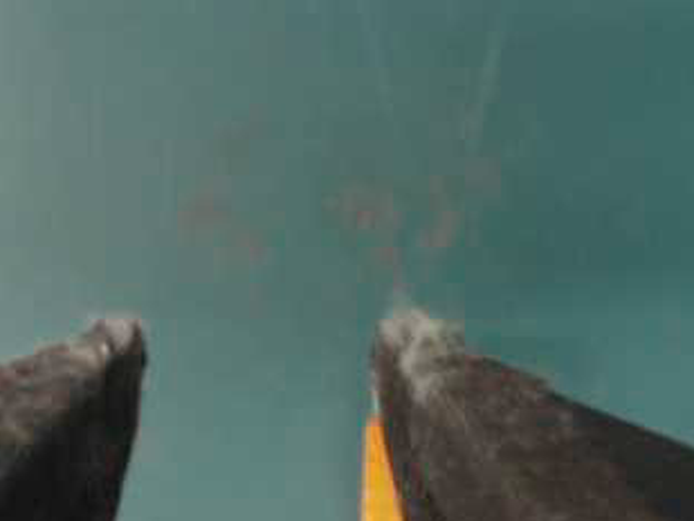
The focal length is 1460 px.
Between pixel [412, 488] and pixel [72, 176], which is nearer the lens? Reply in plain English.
Pixel [412, 488] is closest.
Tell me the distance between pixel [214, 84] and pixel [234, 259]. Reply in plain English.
~33 millimetres
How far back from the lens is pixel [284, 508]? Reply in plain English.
The camera is 249 millimetres from pixel [284, 508].
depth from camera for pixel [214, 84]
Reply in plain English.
It's roughly 265 millimetres from the lens.
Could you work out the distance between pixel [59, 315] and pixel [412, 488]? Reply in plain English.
Around 126 millimetres, point to point.
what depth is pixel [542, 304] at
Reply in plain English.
Maybe 255 millimetres.
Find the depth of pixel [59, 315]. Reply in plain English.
Around 256 millimetres.
